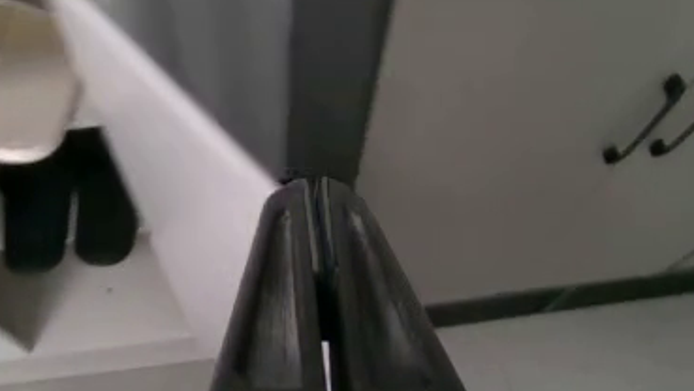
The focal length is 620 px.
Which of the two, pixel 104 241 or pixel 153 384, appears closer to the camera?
pixel 104 241

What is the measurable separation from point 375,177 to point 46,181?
44.3 cm

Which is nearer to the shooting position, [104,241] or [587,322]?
[104,241]

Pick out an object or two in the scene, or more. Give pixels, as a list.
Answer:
- open door (173, 141)

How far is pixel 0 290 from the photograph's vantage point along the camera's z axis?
0.91 meters

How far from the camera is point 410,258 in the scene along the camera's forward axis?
0.73m

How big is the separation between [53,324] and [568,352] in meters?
0.89

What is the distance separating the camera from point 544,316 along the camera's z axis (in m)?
1.17

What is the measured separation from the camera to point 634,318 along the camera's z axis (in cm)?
118.8

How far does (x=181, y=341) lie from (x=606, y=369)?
2.490 feet

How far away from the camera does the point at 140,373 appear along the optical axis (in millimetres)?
1006

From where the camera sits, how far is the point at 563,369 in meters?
1.13

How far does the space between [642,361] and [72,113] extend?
1.07 metres

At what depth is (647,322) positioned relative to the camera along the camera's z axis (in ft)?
3.90

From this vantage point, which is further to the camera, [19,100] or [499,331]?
[499,331]

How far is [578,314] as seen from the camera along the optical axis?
117.8 cm

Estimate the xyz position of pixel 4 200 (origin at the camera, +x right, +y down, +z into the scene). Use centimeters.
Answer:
(-43.0, 0.4, 72.5)

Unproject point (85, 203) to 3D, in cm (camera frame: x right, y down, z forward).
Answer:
(-32.3, 0.9, 72.4)
